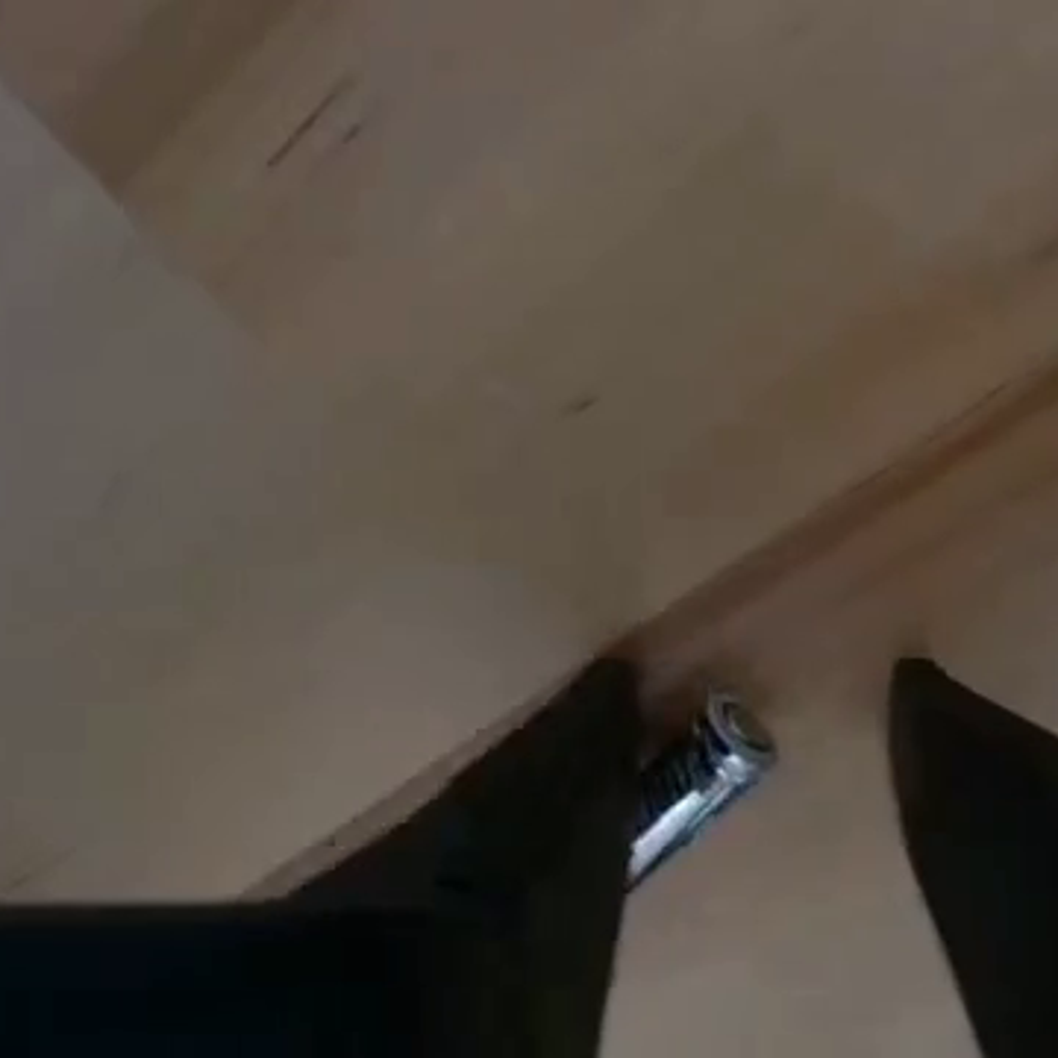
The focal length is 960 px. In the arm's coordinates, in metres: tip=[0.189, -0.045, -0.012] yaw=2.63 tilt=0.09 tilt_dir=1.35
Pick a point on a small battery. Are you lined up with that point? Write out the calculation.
Small battery: pixel (712, 765)
Spot straight below the gripper: (759, 704)
Gap right in the image ≈ -0.005 m
Gap up in the image ≈ -0.005 m
Image right, in the arm's axes = (cos(yaw), sin(yaw)) = (cos(2.63), sin(2.63)) = (-0.872, 0.490)
Image up, in the arm's axes = (-sin(yaw), cos(yaw)) = (-0.490, -0.872)
Move = gap right × image right + gap up × image up = -0.005 × (-0.872, 0.490) + (-0.005) × (-0.490, -0.872) = (0.007, 0.002) m
New position = tip + move = (0.189, -0.045) + (0.007, 0.002) = (0.196, -0.043) m
Distance to move = √(0.007² + 0.002²) = 0.007 m
Lined up (within 0.02 m)? 0.007 < 0.02, so yes
